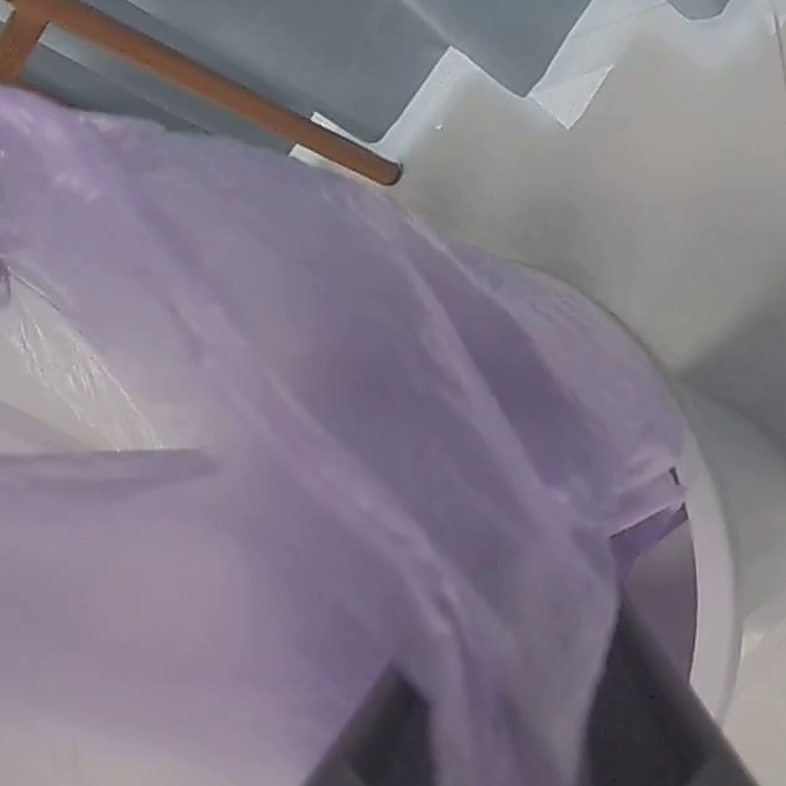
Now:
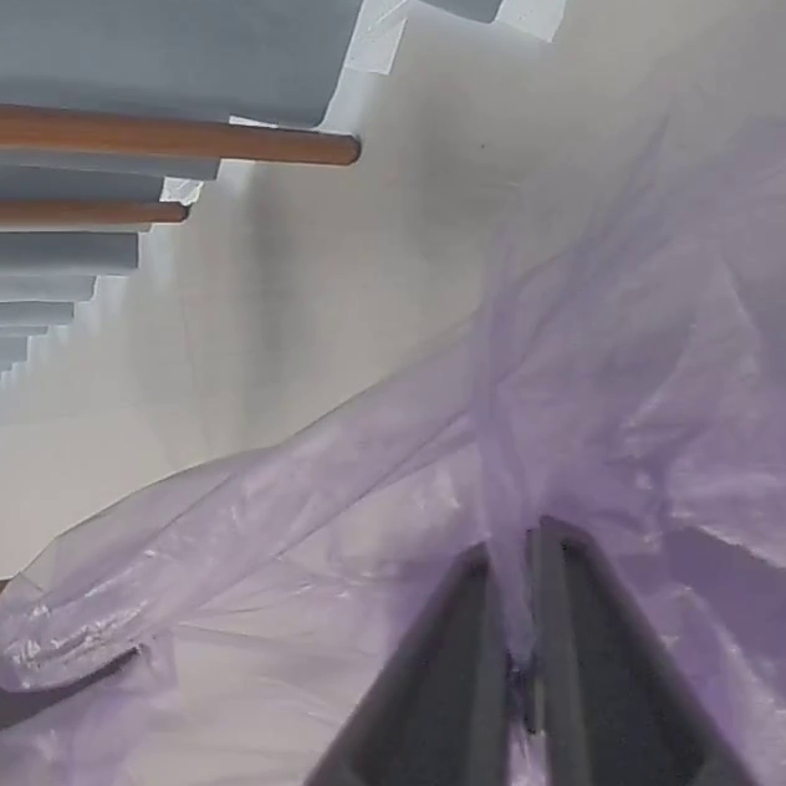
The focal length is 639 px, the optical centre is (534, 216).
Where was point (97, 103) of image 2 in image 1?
[219, 61]
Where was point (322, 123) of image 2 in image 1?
[377, 145]
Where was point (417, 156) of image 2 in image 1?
[439, 194]
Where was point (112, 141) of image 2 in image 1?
[219, 95]
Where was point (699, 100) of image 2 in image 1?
[651, 199]
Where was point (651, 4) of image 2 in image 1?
[643, 121]
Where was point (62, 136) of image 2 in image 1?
[186, 72]
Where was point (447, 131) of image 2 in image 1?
[468, 177]
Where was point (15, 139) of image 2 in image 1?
[152, 61]
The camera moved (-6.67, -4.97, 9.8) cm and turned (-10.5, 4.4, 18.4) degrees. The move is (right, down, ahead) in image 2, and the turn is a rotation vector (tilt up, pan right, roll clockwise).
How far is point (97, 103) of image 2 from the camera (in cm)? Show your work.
In image 1: (219, 61)
Lens distortion: too large to triangulate
Estimated depth ≈ 37.1 cm
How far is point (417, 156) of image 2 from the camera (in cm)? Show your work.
In image 1: (439, 194)
Lens distortion: small
Corrected for the turn = (439, 194) rotated by (10.5, -4.4, -18.4) degrees = (365, 116)
Disparity in x = 365 - 417 = -52 px
Pixels from centre = 365 - 534 = -169 px
Depth = (focal length × move right - pixels from centre × move ahead) / disparity = (639 × (-6.67) - (-169) × 9.8) / (-52) = (-4262.13 - (-1656.2)) / (-52) = -2605.93 / (-52) = 50.1 cm
